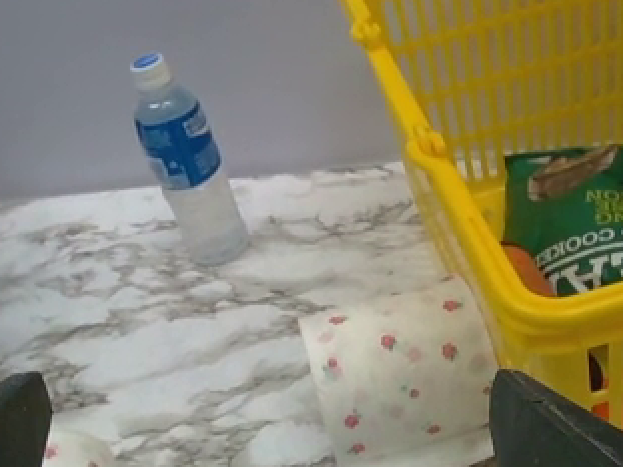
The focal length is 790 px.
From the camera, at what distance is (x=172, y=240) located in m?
0.828

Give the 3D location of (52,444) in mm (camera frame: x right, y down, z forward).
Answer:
(-170, 138, 502)

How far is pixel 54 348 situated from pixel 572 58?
542mm

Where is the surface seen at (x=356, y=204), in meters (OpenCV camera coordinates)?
(0.045, -0.029, 0.808)

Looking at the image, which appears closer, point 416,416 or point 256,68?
point 416,416

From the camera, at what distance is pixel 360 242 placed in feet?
2.484

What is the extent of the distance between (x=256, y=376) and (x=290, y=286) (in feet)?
0.364

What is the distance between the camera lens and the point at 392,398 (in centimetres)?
49.2

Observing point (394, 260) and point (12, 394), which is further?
point (394, 260)

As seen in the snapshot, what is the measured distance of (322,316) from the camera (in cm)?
53.0

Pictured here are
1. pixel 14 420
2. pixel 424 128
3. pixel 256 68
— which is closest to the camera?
pixel 14 420

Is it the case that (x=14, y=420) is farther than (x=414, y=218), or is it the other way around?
(x=414, y=218)

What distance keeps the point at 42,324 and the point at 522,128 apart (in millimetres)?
498

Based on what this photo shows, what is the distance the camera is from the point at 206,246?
2.512 ft

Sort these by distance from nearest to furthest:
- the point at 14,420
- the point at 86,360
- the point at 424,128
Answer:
the point at 14,420
the point at 424,128
the point at 86,360

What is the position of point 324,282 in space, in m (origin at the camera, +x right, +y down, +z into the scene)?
(0.012, 0.046, 0.723)

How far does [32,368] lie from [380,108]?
43.1 centimetres

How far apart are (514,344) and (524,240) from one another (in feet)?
1.067

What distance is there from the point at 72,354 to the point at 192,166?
0.207 meters

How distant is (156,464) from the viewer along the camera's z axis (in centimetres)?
59.5

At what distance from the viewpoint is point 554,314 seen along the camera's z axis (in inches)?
11.75

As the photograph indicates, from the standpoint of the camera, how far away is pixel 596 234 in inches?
22.41

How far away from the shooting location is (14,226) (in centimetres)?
92.7
